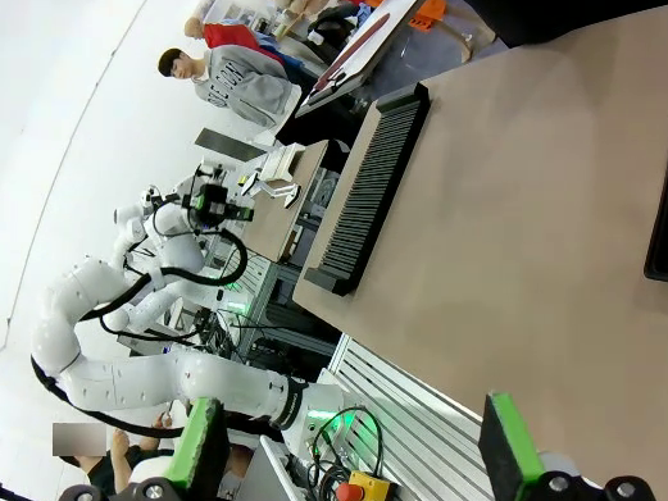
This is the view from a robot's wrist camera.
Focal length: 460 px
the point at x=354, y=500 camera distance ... 0.8m
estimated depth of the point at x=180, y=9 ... 4.7m
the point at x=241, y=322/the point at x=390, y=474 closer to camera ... The point at x=390, y=474
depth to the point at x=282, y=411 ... 1.0m
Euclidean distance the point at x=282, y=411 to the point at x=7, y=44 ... 5.4m
